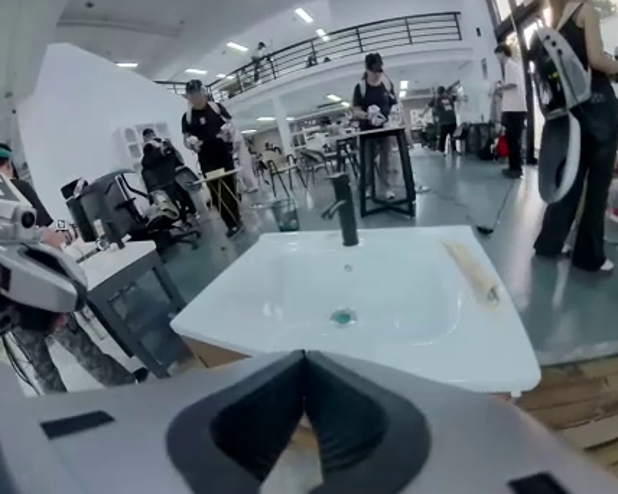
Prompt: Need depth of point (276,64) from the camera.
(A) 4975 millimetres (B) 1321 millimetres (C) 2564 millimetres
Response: A

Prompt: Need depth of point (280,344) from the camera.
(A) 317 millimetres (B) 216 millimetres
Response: A

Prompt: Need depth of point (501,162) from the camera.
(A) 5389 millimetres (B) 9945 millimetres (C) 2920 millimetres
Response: C

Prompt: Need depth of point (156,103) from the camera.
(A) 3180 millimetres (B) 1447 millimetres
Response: A

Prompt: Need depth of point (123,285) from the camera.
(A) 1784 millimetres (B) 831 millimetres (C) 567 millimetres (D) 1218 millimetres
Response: B

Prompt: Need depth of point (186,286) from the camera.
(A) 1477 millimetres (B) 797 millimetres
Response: A

